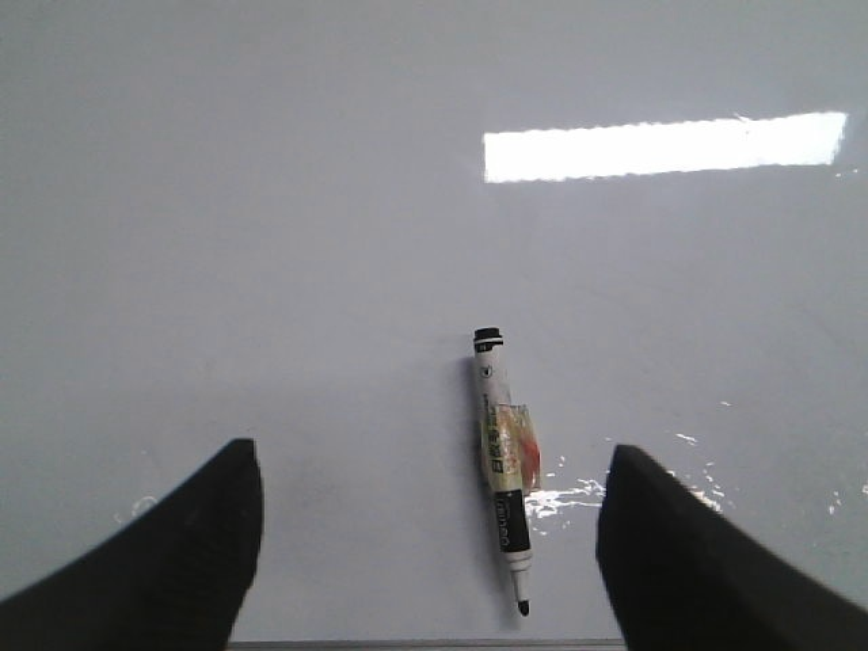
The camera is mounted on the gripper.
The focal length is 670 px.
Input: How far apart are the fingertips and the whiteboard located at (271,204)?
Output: Approximately 302 millimeters
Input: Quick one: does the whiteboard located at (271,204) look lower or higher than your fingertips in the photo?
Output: Higher
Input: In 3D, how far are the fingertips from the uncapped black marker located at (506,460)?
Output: Approximately 221 millimeters
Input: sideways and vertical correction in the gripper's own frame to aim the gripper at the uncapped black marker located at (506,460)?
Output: 38 millimeters to the right; 118 millimeters down
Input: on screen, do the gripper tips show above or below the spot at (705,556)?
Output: Above
